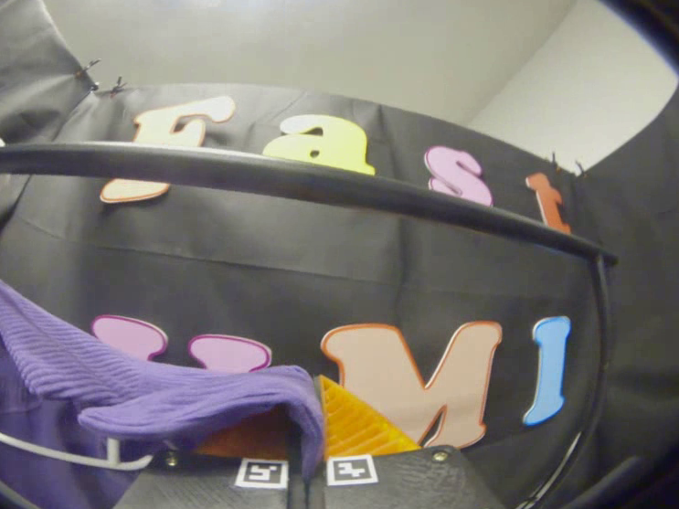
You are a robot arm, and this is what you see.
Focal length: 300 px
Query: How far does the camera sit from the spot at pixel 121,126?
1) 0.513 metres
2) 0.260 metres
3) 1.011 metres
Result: 1
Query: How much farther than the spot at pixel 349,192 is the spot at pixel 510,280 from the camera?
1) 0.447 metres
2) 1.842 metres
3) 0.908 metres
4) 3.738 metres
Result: 1
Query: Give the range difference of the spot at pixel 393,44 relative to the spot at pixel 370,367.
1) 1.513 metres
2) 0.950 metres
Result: 2
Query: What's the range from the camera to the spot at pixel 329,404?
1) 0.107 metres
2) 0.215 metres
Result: 1
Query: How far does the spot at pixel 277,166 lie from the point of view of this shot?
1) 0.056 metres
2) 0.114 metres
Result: 2
